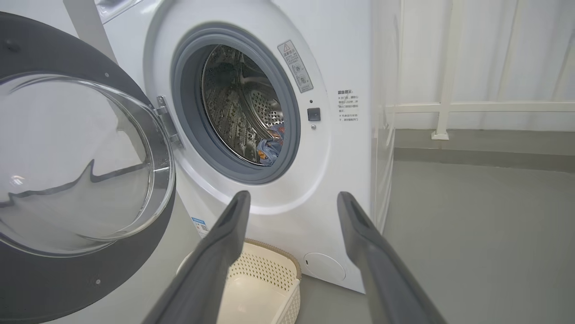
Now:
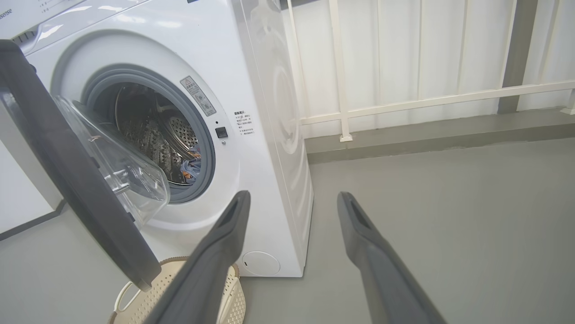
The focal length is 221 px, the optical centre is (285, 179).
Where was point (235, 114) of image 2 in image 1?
[339, 93]
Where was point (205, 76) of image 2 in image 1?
[311, 40]
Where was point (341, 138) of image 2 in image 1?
[434, 135]
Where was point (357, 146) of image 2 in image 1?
[453, 147]
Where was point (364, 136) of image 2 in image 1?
[464, 136]
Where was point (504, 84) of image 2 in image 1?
out of view
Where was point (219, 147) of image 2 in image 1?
[307, 131]
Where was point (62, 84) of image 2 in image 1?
[156, 43]
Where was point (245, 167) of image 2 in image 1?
[334, 159]
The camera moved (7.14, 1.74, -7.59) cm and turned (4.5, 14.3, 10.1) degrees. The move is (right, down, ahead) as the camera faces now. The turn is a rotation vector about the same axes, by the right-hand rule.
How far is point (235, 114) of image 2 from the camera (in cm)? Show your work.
Match in image 1: (339, 93)
Lens distortion: small
With the camera's turn undone = (339, 93) rotated by (-4.5, -14.3, -10.1) degrees = (269, 111)
Disparity in x = 269 - 235 = 34 px
Pixels from centre = 269 - 285 = -16 px
Depth = (focal length * move right - pixels from centre * move ahead) / disparity = (221 * 7.14 - (-16) * (-7.59)) / 34 = (1577.94 - 121.44) / 34 = 1456.5 / 34 = 42.8 cm
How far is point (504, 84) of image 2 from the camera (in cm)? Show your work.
Match in image 1: out of view, so can't triangulate
Depth by eye ~ 112.6 cm
